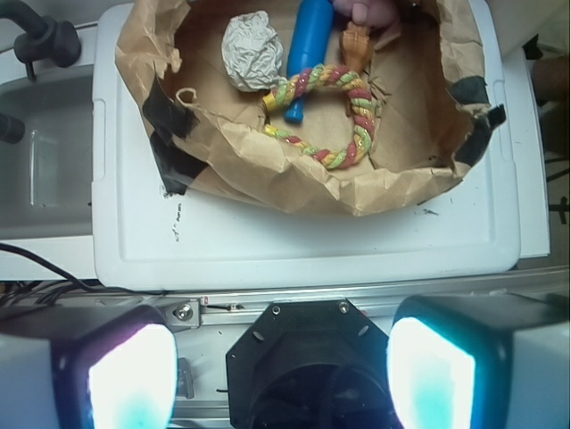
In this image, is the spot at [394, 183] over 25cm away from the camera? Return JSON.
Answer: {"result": false}
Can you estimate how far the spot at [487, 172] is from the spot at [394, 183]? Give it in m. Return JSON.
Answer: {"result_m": 0.173}
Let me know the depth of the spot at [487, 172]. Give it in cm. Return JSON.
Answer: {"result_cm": 28.8}
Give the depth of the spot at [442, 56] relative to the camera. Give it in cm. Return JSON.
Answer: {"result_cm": 19.2}
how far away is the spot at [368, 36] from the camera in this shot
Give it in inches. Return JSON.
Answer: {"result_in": 11.1}
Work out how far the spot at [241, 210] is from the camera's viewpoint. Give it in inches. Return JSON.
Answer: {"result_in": 11.5}
